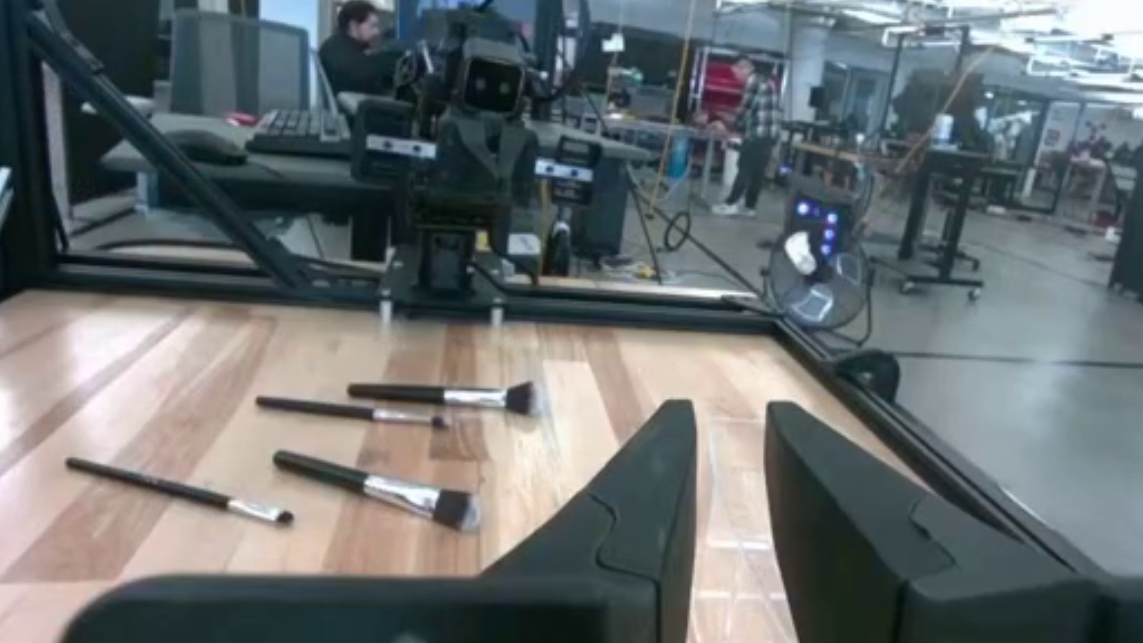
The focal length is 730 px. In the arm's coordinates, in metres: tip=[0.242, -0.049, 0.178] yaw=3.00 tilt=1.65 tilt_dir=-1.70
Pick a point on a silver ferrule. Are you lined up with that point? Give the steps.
Silver ferrule: at (264, 512)
Spot straight below the gripper: below the image
Error right in the image ≈ -0.188 m
Error up in the image ≈ 0.245 m
Image right, in the arm's axes = (cos(yaw), sin(yaw)) = (cos(3.00), sin(3.00)) = (-0.990, 0.141)
Image up, in the arm's axes = (-sin(yaw), cos(yaw)) = (-0.141, -0.990)
Move = error right * image right + error up * image up = -0.188 * (-0.990, 0.141) + 0.245 * (-0.141, -0.990) = (0.152, -0.269) m
Target = tip + move = (0.242, -0.049) + (0.152, -0.269) = (0.394, -0.318) m
Length of the move = sqrt(0.152^2 + (-0.269)^2) = 0.309 m
Lined up (within 0.02 m)? 0.309 >= 0.02, so no
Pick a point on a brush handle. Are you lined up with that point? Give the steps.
Brush handle: at (333, 474)
Spot straight below the gripper: below the image
Error right in the image ≈ -0.168 m
Error up in the image ≈ 0.284 m
Image right, in the arm's axes = (cos(yaw), sin(yaw)) = (cos(3.00), sin(3.00)) = (-0.990, 0.141)
Image up, in the arm's axes = (-sin(yaw), cos(yaw)) = (-0.141, -0.990)
Move = error right * image right + error up * image up = -0.168 * (-0.990, 0.141) + 0.284 * (-0.141, -0.990) = (0.126, -0.305) m
Target = tip + move = (0.242, -0.049) + (0.126, -0.305) = (0.368, -0.354) m
Length of the move = sqrt(0.126^2 + (-0.305)^2) = 0.330 m
Lined up (within 0.02 m)? 0.330 >= 0.02, so no
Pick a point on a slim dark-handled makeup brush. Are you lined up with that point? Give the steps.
Slim dark-handled makeup brush: at (443, 505)
Spot straight below the gripper: below the image
Error right in the image ≈ -0.097 m
Error up in the image ≈ 0.266 m
Image right, in the arm's axes = (cos(yaw), sin(yaw)) = (cos(3.00), sin(3.00)) = (-0.990, 0.141)
Image up, in the arm's axes = (-sin(yaw), cos(yaw)) = (-0.141, -0.990)
Move = error right * image right + error up * image up = -0.097 * (-0.990, 0.141) + 0.266 * (-0.141, -0.990) = (0.059, -0.277) m
Target = tip + move = (0.242, -0.049) + (0.059, -0.277) = (0.301, -0.326) m
Length of the move = sqrt(0.059^2 + (-0.277)^2) = 0.283 m
Lined up (within 0.02 m)? 0.283 >= 0.02, so no
